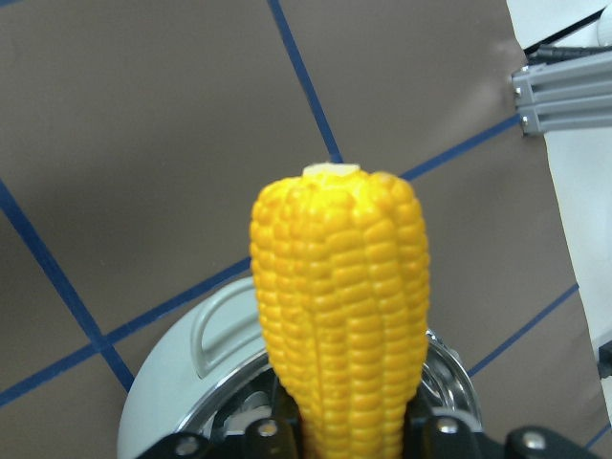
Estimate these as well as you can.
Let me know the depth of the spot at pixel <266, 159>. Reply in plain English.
From the lens, the spot at pixel <266, 159> is about 0.366 metres away.
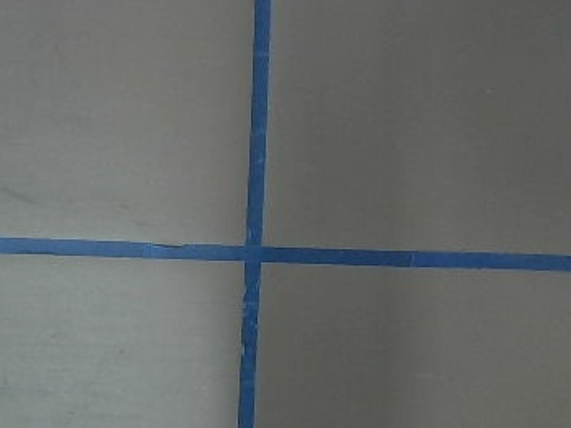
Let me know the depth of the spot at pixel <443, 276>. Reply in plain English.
From the lens, the spot at pixel <443, 276> is about 0.480 metres away.
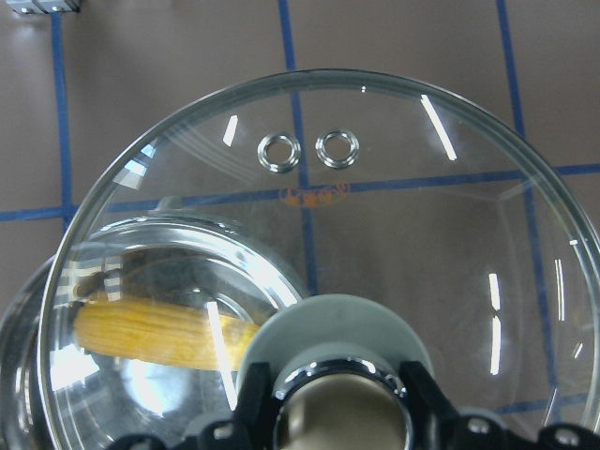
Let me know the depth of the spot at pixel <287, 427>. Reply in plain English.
From the lens, the spot at pixel <287, 427> is about 0.128 metres away.
